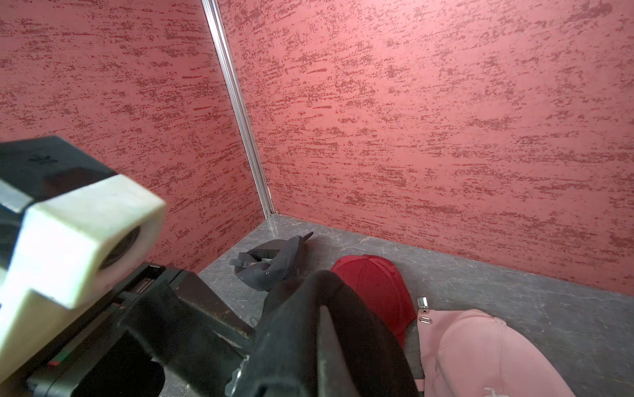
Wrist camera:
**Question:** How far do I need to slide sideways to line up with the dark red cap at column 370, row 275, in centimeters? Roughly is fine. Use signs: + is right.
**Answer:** 11

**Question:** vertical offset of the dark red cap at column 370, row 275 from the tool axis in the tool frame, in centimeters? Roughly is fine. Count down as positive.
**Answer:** 24

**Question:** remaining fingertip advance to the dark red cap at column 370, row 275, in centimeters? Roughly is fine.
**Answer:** 26

